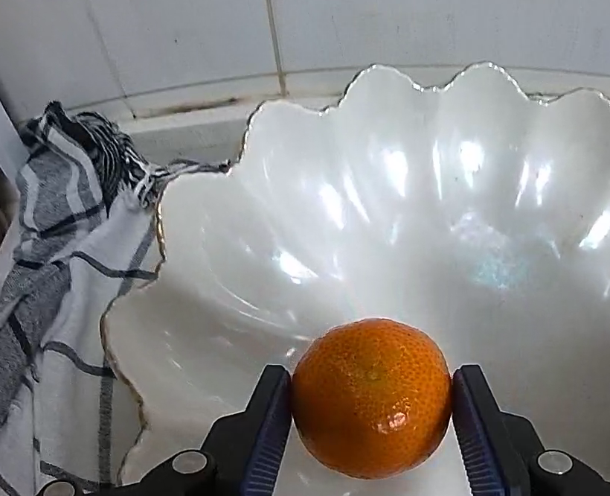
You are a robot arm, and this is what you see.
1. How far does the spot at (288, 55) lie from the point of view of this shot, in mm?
Approximately 252 mm.
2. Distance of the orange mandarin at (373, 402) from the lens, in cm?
Roughly 9.5 cm.
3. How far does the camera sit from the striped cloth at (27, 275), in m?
0.237 m or so.
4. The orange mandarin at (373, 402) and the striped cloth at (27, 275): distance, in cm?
It comes to 23.1 cm.
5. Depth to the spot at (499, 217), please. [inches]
Roughly 9.2 in from the viewpoint.
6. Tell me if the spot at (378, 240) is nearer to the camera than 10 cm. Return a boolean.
False
